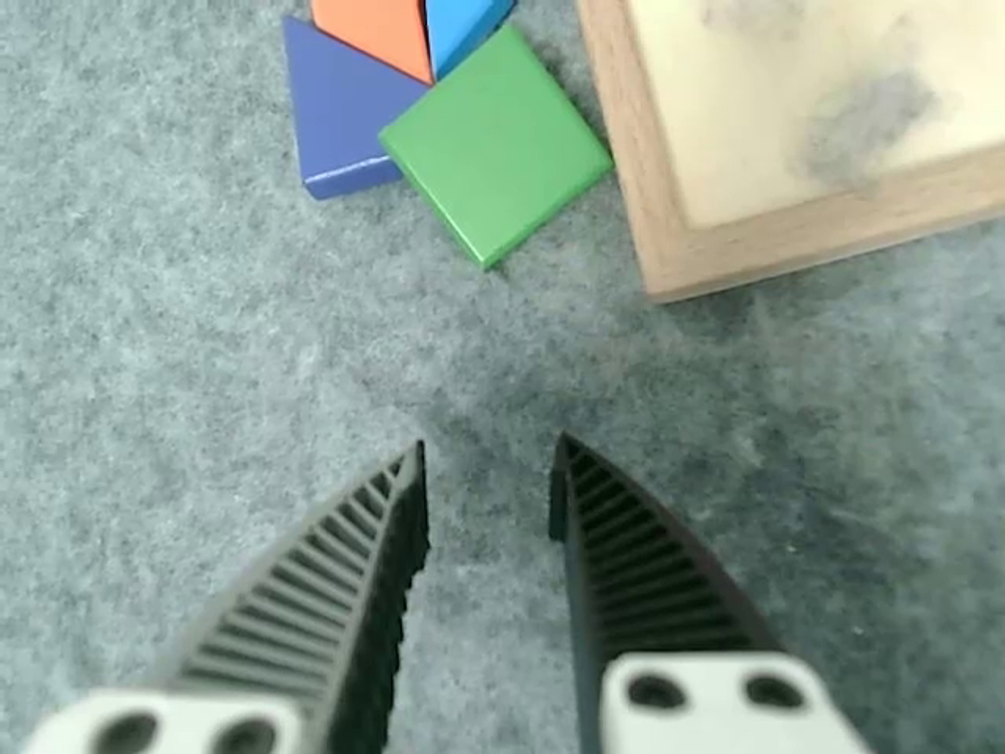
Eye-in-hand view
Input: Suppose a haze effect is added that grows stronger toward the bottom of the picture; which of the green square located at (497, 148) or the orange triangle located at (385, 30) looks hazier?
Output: the green square
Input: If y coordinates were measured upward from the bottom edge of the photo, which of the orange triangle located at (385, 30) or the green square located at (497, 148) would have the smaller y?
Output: the green square
